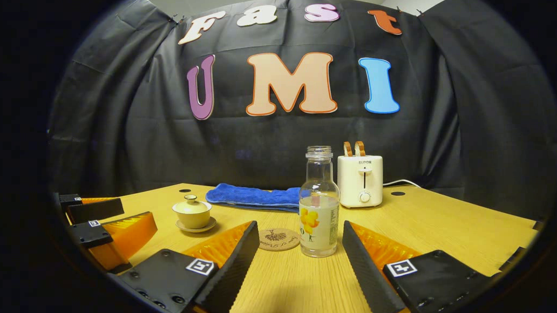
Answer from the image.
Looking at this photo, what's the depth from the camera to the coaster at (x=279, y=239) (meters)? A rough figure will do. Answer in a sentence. The coaster at (x=279, y=239) is at a depth of 0.31 meters.
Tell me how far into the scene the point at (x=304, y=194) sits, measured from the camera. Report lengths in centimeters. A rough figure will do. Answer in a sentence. The point at (x=304, y=194) appears at a camera distance of 24 centimeters.
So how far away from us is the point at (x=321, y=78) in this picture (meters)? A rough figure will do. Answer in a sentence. The distance between the lens and the point at (x=321, y=78) is 0.62 meters.
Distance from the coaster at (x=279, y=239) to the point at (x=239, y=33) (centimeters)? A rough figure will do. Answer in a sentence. Measured point to point, the point at (x=239, y=33) and the coaster at (x=279, y=239) are 100 centimeters apart.
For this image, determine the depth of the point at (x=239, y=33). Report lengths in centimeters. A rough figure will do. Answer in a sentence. The camera is separated from the point at (x=239, y=33) by 67 centimeters.
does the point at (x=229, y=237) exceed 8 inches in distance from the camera no
